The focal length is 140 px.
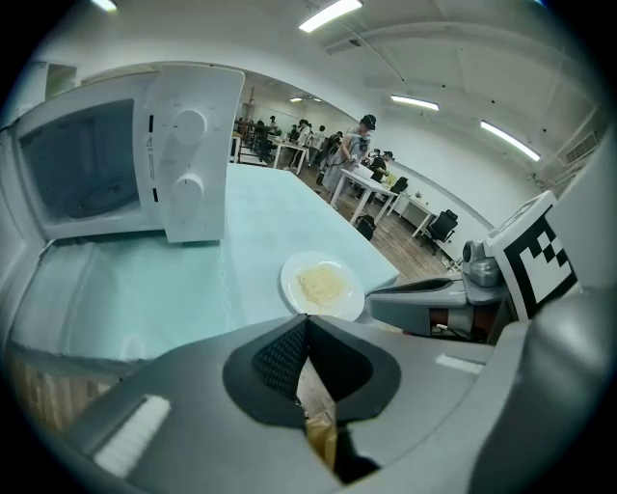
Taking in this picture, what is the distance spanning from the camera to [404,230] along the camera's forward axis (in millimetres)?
3369

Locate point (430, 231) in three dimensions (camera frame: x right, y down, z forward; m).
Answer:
(3.002, -0.300, 2.931)

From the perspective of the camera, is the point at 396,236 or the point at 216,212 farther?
the point at 396,236

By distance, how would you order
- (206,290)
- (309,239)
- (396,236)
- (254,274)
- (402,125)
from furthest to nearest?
1. (402,125)
2. (396,236)
3. (309,239)
4. (254,274)
5. (206,290)

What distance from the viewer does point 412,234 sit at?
10.971ft

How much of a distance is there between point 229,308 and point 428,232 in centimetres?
453.4

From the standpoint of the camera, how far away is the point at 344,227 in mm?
462

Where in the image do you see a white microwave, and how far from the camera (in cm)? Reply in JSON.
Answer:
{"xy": [188, 155], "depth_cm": 12.7}

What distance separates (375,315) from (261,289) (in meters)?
0.155

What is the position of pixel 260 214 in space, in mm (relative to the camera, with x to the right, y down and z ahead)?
(-120, -74, 362)

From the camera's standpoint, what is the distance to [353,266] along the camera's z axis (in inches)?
12.38

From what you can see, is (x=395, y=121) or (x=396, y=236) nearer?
(x=396, y=236)

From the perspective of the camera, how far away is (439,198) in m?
3.260

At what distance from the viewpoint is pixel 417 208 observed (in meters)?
3.761

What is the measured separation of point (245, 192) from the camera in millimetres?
435

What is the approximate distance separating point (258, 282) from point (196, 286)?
0.091 m

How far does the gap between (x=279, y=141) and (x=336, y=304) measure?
154.90 inches

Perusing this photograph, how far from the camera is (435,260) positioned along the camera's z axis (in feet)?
8.766
